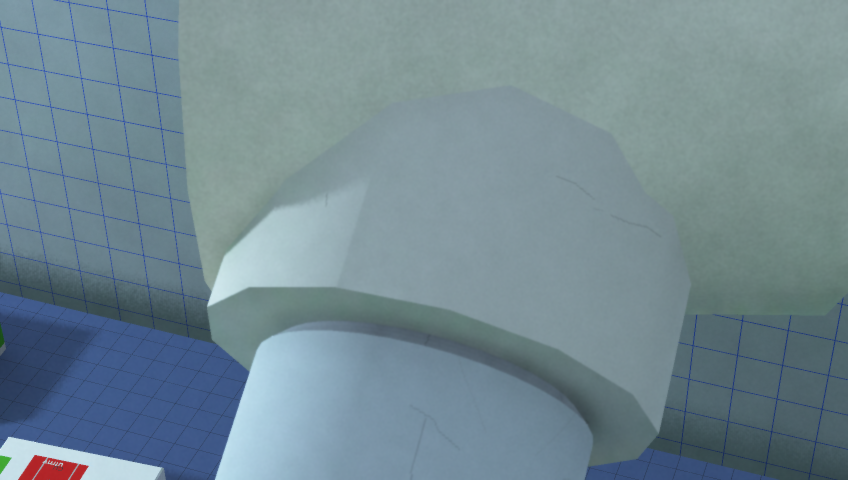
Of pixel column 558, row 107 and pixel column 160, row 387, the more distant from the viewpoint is pixel column 160, row 387.
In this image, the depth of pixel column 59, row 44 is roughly 112.4 cm.
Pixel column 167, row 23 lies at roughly 107.8 cm from the camera.
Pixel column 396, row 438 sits 23.4 cm from the camera.
